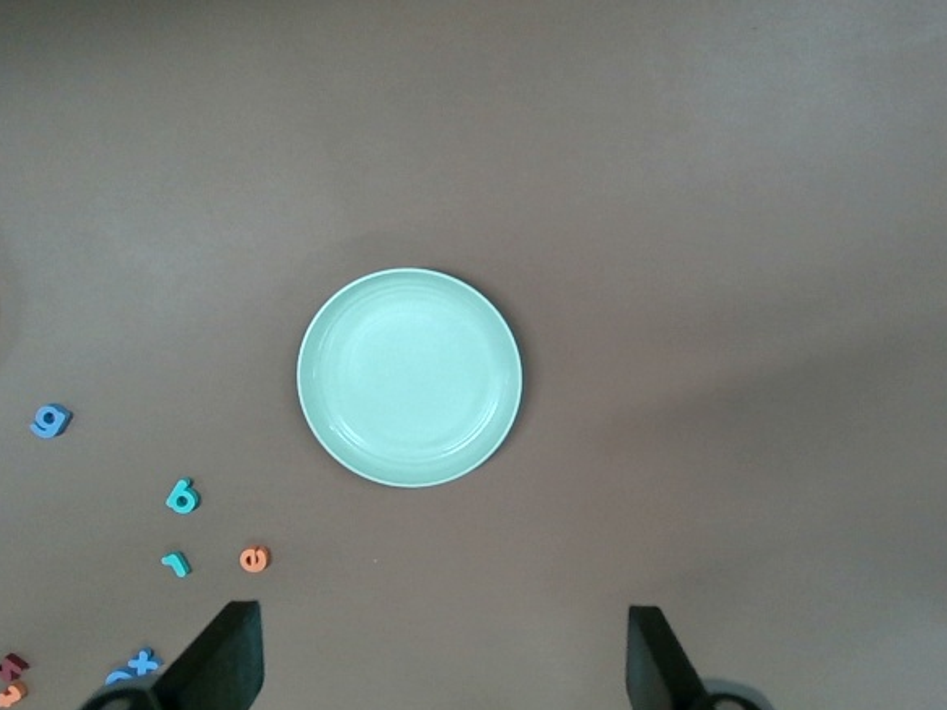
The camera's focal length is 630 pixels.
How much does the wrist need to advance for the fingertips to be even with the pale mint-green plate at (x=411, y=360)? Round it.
I'd say 42 centimeters.
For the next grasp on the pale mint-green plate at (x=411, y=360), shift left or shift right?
Left!
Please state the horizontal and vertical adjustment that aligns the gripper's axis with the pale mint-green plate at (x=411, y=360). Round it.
You'd move 6 centimeters left and 4 centimeters up.
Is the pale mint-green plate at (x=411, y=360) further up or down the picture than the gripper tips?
In the picture, the pale mint-green plate at (x=411, y=360) appears further up.
